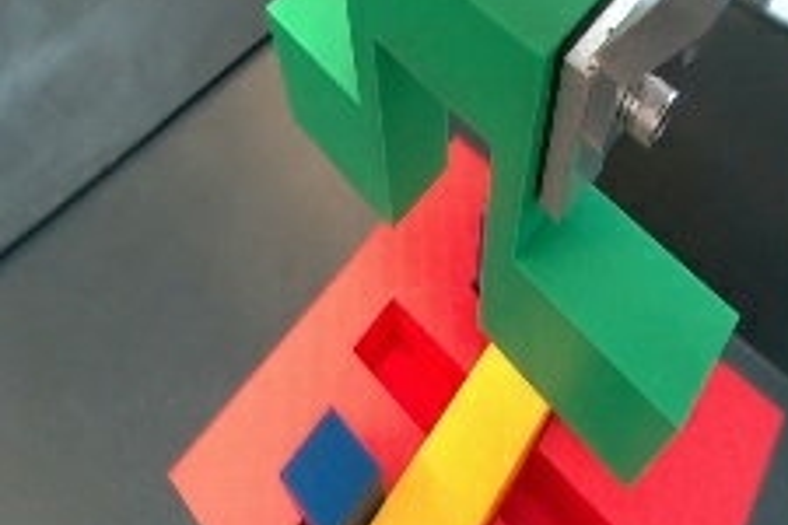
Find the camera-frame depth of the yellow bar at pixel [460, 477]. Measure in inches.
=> About 9.8 inches.
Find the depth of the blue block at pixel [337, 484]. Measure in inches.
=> About 8.7 inches.
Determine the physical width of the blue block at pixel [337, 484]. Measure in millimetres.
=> Around 40 millimetres across.
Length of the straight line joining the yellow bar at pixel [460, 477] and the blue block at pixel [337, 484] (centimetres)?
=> About 5.8 centimetres, straight-line.
